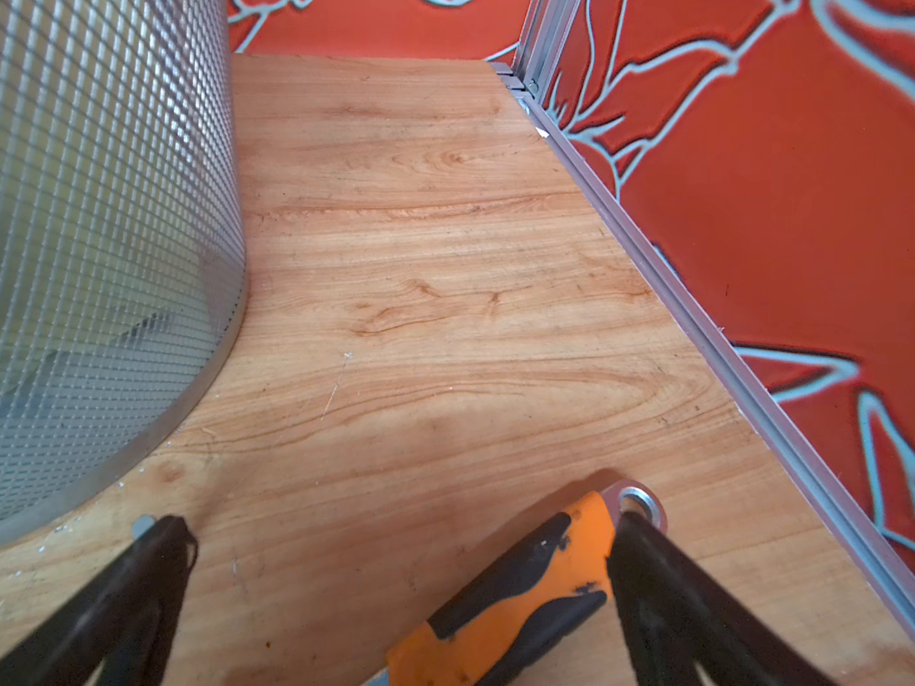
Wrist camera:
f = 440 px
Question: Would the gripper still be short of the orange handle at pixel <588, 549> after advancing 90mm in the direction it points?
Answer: no

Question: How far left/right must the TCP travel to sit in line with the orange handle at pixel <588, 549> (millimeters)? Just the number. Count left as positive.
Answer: -68

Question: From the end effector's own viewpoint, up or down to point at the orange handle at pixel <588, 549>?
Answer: down

